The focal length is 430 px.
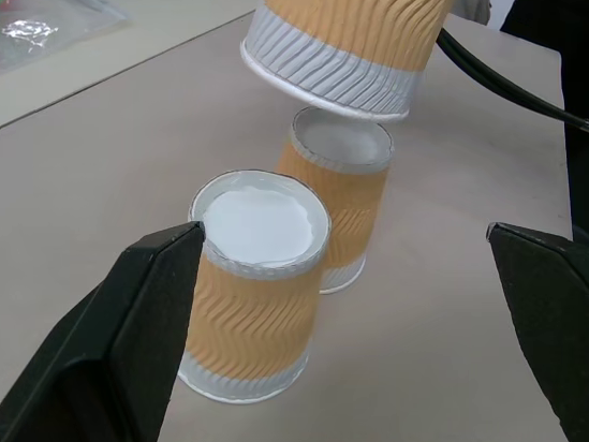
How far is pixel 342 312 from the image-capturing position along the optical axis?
0.768ft

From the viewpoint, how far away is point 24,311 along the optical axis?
0.20 metres

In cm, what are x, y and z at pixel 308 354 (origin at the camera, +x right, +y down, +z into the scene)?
(0.7, 6.6, 21.2)

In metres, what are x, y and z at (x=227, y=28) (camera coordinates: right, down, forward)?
(-0.075, -0.217, 0.475)

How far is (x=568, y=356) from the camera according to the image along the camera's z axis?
0.07 metres

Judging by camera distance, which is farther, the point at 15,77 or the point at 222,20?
the point at 222,20

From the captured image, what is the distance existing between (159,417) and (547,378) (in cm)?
7.1

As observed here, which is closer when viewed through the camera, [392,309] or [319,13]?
[319,13]

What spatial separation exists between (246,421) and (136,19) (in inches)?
16.70

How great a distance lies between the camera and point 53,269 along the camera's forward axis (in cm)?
22.3

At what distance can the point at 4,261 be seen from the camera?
0.22m

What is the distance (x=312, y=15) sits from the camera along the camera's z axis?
5.23 inches

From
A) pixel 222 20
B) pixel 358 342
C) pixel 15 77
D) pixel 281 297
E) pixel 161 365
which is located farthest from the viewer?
pixel 222 20

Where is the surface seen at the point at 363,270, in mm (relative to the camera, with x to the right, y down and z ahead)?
(42, 30, 258)

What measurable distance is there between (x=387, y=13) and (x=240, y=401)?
0.17 metres

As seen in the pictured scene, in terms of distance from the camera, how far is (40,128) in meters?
0.30

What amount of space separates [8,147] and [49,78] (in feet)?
0.31

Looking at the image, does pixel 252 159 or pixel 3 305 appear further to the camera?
pixel 252 159

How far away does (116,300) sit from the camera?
0.07 metres

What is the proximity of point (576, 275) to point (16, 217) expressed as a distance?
26.8 centimetres

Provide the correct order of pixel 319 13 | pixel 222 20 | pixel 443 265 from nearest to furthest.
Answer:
1. pixel 319 13
2. pixel 443 265
3. pixel 222 20

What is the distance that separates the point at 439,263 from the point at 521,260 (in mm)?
194

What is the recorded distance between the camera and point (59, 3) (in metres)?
0.41
